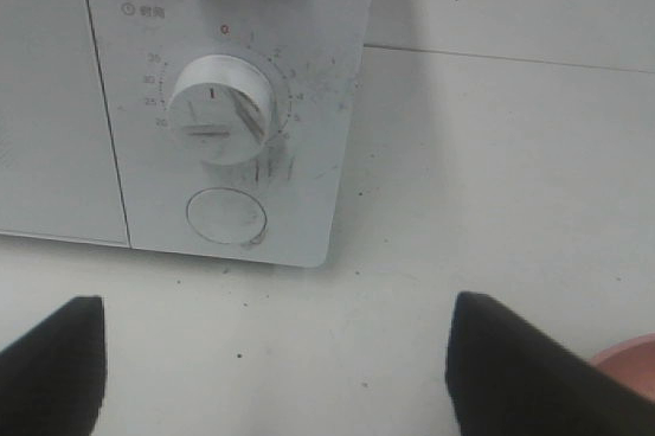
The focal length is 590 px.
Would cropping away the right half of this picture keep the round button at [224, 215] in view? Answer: Yes
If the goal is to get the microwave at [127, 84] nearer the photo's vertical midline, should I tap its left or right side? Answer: Left
